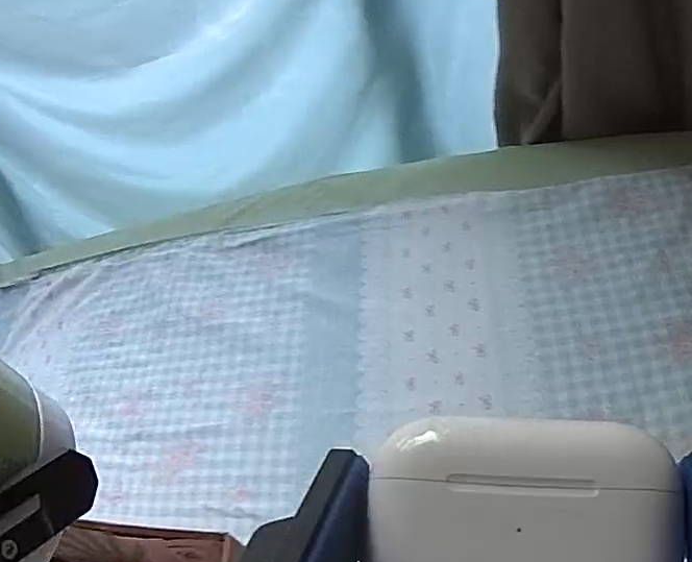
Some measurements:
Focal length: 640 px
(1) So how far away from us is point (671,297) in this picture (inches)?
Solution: Looks like 22.8 in.
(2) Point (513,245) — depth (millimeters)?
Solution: 697 mm.
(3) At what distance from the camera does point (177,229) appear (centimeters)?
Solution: Its depth is about 93.6 cm.
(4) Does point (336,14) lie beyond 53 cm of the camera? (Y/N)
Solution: Y
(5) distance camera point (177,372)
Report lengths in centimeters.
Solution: 74.0 cm or so.
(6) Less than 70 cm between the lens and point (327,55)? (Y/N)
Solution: N
